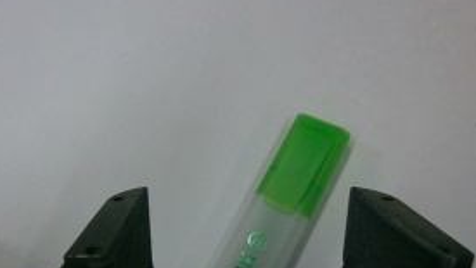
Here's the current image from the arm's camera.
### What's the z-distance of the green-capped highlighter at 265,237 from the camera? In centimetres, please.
14.6 cm

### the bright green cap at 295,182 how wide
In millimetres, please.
23 mm

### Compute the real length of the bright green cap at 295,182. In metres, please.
0.041 m

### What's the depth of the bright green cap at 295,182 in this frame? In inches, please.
5.9 in

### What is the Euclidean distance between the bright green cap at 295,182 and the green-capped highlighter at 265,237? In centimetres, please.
2.5 cm

